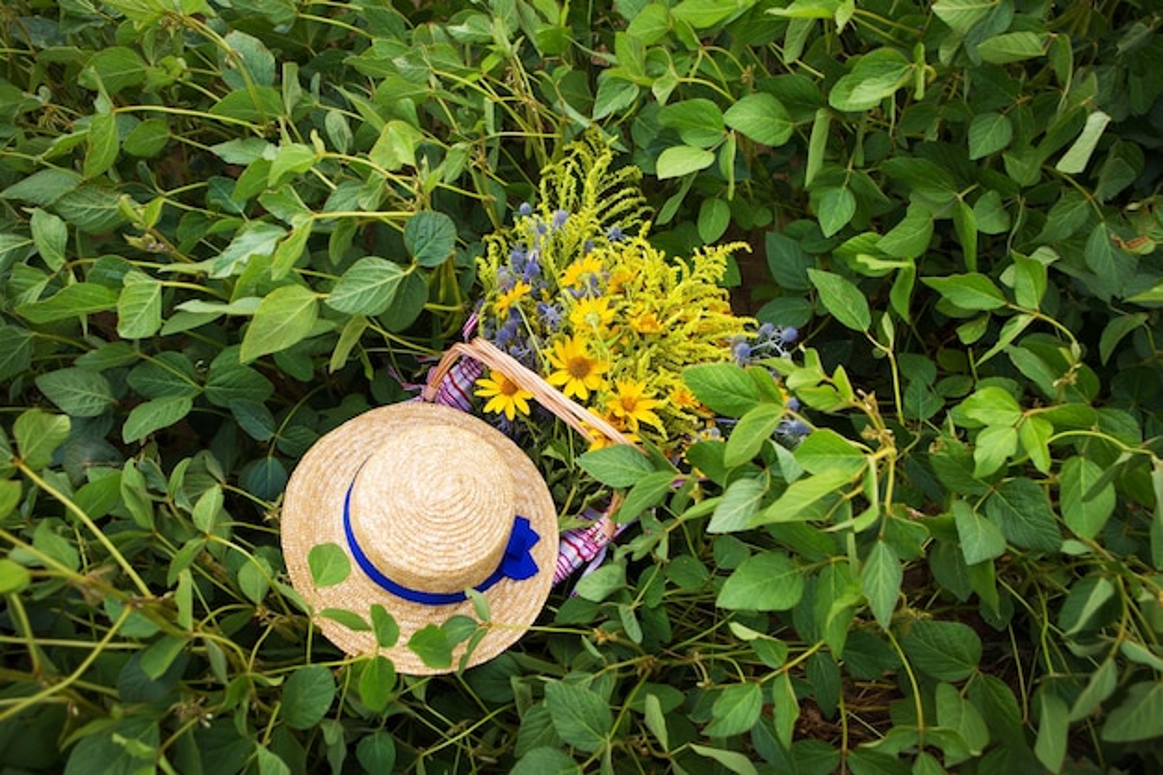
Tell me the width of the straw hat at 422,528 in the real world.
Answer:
0.32 m
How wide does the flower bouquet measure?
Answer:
0.39 m
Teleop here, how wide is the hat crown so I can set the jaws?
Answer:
0.18 m
